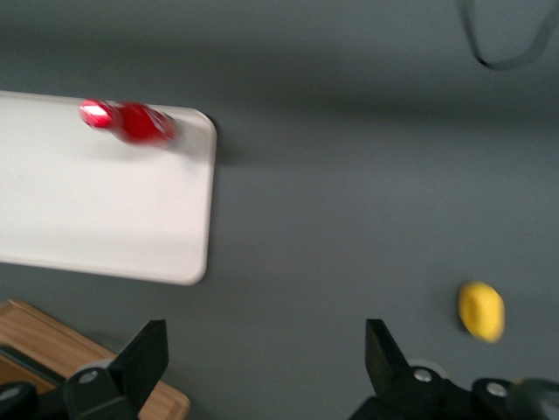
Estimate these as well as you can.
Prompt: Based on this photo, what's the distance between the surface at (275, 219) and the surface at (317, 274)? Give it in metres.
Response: Around 0.11 m.

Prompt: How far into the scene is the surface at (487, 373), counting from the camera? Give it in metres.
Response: Around 0.54 m.

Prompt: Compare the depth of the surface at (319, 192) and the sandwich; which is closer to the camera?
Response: This photo doesn't show any sandwich.

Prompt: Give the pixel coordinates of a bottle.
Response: (131, 122)

